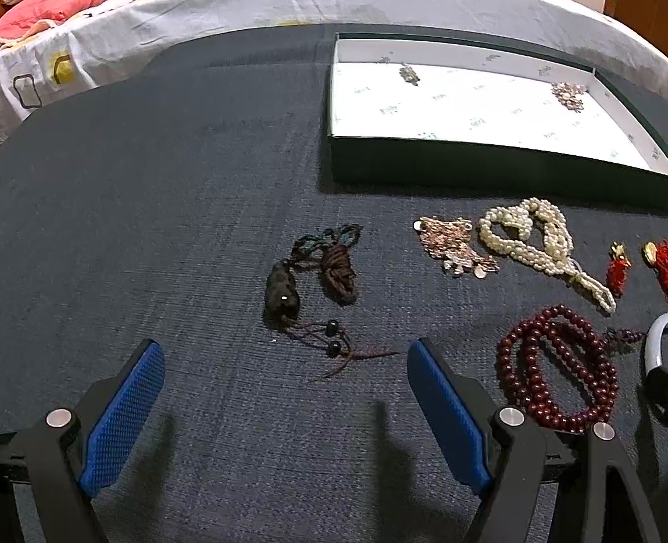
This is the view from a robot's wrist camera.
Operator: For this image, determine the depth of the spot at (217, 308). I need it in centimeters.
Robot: Approximately 17.6 centimeters.
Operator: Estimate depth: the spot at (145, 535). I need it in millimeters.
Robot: Approximately 107 millimeters.
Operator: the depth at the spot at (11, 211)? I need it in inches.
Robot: Approximately 9.0 inches.
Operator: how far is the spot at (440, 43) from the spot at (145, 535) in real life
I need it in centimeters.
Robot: Approximately 46.0 centimeters.
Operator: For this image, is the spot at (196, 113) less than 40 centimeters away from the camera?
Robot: Yes.
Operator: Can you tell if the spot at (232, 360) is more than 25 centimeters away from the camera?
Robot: No.
